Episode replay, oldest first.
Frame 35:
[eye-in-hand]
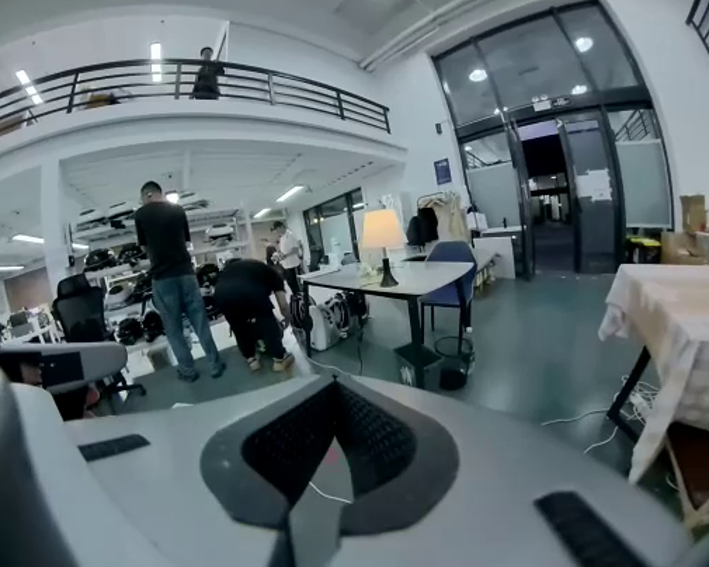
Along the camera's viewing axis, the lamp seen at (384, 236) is 92 cm out.
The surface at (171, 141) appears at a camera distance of 143 cm.
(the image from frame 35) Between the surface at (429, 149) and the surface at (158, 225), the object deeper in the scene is the surface at (429, 149).
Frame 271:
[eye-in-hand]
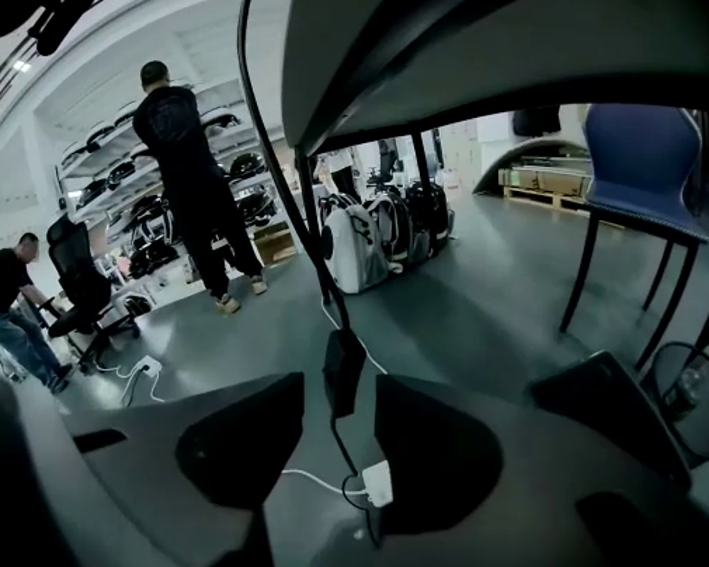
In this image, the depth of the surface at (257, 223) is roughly 156 cm.
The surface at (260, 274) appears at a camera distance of 134 cm.
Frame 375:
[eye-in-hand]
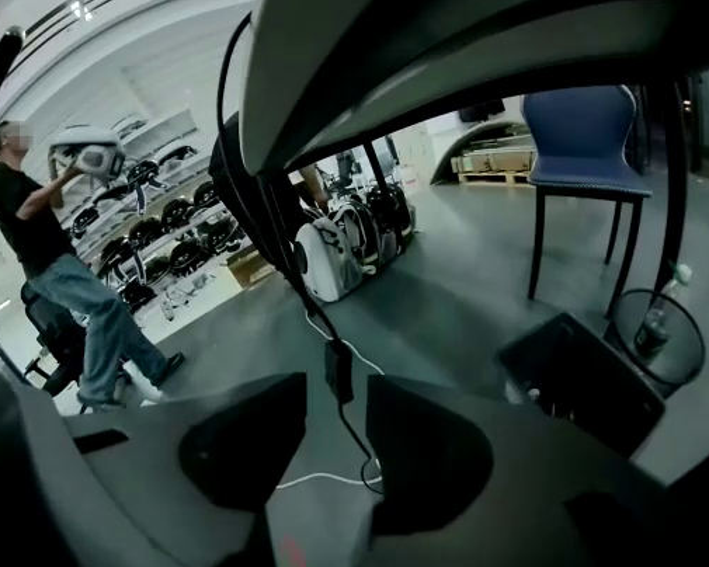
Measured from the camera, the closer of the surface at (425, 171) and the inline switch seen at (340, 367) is the inline switch seen at (340, 367).
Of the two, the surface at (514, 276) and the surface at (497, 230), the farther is the surface at (497, 230).
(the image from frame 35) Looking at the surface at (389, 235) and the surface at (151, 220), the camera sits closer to the surface at (389, 235).
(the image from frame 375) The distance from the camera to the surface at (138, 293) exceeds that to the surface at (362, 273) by 22 cm.
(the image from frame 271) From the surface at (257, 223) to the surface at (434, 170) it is 340 cm.
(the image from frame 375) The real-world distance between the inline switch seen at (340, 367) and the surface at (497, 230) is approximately 132 cm.
